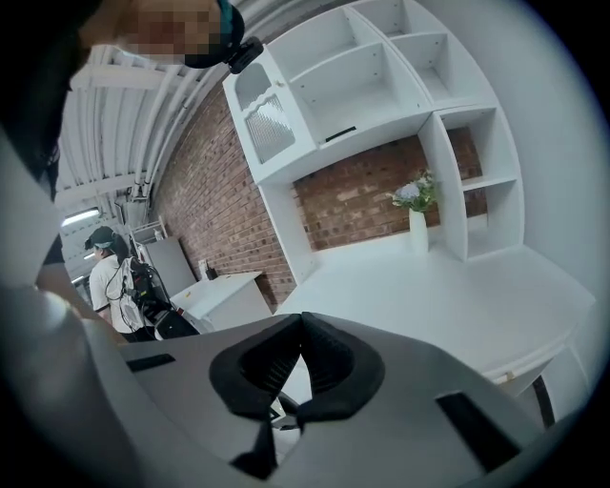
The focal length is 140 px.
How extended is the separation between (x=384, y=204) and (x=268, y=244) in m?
0.810

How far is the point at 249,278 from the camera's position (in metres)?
1.074

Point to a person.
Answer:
[104, 276]

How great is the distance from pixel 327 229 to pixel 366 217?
227mm

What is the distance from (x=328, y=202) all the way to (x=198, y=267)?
6.446ft

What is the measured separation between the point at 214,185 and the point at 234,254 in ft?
2.157

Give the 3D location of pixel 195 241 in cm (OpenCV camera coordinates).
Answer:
(-135.1, 3.0, 154.7)

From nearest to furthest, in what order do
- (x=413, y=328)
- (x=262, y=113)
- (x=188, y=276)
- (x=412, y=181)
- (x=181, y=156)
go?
(x=413, y=328)
(x=262, y=113)
(x=412, y=181)
(x=181, y=156)
(x=188, y=276)

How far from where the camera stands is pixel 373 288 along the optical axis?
45.6cm

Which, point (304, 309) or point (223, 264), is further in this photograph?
point (223, 264)

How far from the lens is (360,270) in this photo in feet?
1.957

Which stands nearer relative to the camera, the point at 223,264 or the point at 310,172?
the point at 310,172

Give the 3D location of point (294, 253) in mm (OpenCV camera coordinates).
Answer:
(-50, 66, 679)

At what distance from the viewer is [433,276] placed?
36.8 cm

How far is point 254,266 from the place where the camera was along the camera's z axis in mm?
1199

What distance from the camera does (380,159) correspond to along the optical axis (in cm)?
59.3

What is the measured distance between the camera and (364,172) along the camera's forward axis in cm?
64.5

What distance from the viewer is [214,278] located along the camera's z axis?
56.07 inches
